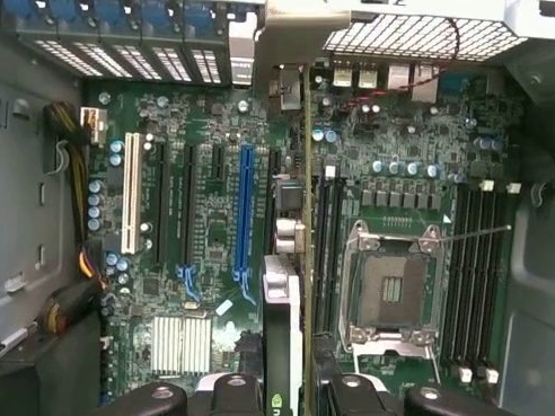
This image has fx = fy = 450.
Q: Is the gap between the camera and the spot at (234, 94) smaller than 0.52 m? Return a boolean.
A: True
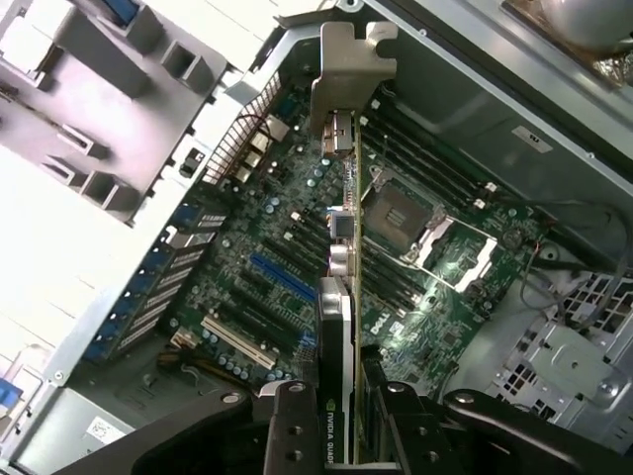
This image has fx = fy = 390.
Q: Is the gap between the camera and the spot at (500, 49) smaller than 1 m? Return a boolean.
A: True
